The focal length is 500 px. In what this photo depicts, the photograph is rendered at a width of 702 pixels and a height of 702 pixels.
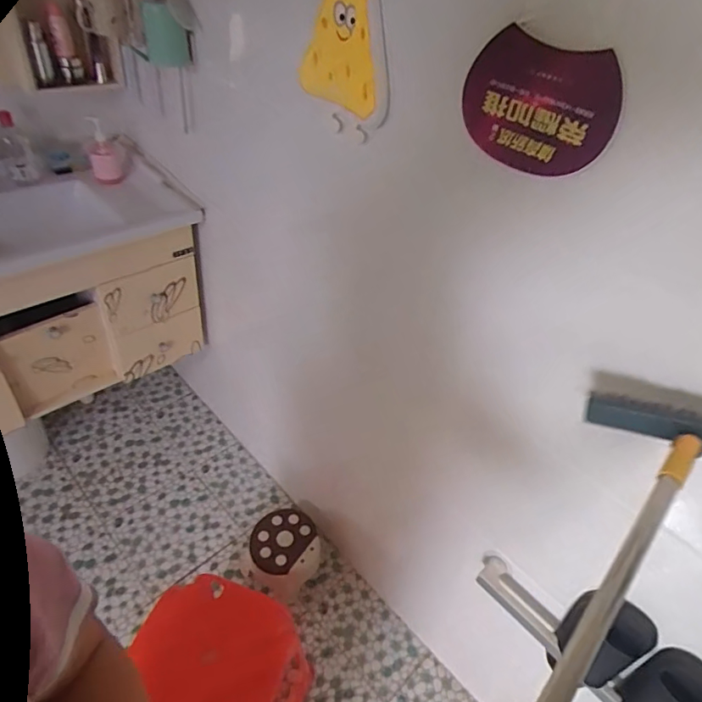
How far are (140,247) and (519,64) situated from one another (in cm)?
94.8

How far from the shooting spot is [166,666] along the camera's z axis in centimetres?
87.5

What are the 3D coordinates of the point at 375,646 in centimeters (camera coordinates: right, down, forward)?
(6.6, 80.9, 136.1)

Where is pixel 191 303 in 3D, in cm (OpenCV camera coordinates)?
(-46.7, -13.8, 145.4)

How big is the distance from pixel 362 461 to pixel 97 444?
3.064 ft

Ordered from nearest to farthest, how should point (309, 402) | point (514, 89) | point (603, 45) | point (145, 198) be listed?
1. point (603, 45)
2. point (514, 89)
3. point (145, 198)
4. point (309, 402)

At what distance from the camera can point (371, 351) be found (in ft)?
5.164

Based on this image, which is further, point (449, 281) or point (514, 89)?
point (449, 281)

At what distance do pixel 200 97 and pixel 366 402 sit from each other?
984 mm

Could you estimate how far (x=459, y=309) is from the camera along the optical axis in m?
1.356

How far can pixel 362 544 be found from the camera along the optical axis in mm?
1544

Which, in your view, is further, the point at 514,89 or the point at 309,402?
the point at 309,402

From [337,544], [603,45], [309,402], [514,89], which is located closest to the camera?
[603,45]

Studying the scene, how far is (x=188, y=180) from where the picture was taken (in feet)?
4.452

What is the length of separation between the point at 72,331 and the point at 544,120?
3.918 ft

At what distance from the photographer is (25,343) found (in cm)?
121.9

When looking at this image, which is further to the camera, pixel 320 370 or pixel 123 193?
pixel 320 370

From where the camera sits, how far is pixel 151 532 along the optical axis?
1.540 metres

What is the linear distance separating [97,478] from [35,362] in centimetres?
56.2

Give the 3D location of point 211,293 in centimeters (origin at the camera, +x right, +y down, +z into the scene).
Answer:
(-46.3, -19.0, 165.1)

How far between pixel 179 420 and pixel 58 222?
841mm

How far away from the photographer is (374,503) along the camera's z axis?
5.220 feet

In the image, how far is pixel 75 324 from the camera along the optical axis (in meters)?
1.271
